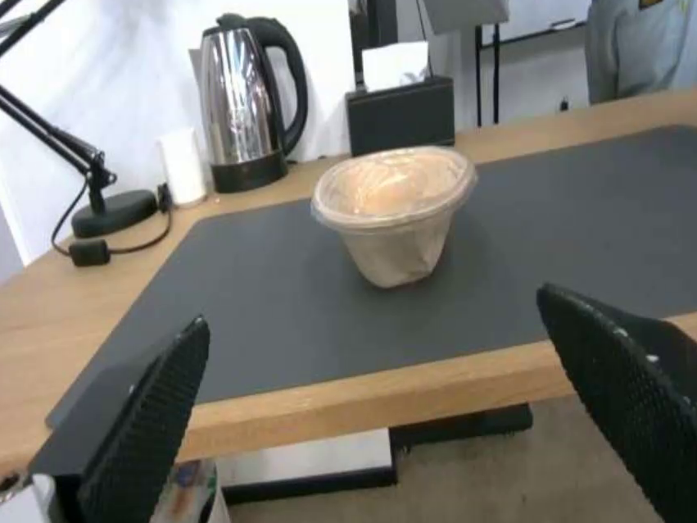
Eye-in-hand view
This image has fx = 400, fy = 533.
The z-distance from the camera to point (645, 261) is 327 millimeters.
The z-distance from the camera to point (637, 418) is 85 millimeters.
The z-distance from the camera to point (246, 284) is 420 millimeters.
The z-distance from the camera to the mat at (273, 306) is 374 millimeters.
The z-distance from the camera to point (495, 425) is 1319 millimeters.
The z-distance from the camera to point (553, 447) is 1269 millimeters.
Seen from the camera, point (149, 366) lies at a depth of 89 millimeters.
